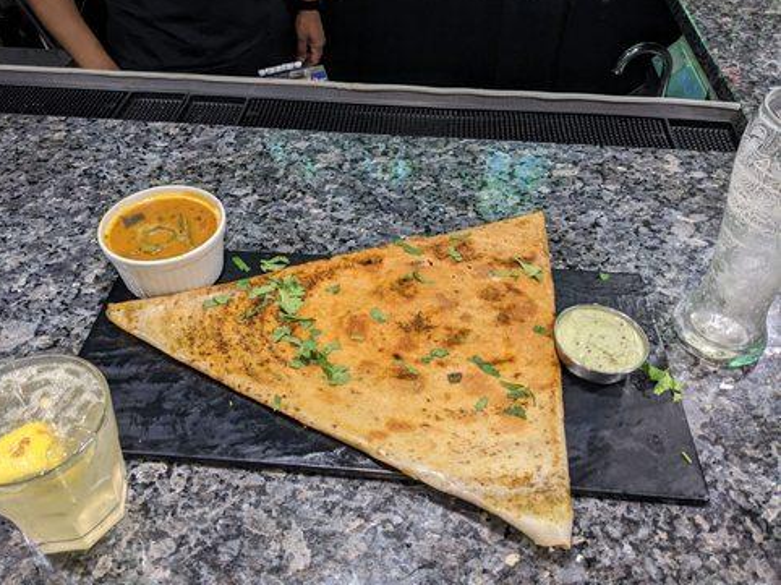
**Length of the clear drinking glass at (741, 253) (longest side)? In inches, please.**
approximately 7 in

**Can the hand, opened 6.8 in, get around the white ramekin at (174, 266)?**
yes

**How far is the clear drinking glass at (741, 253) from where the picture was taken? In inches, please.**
approximately 27 in

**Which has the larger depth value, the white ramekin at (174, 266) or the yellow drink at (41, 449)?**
the white ramekin

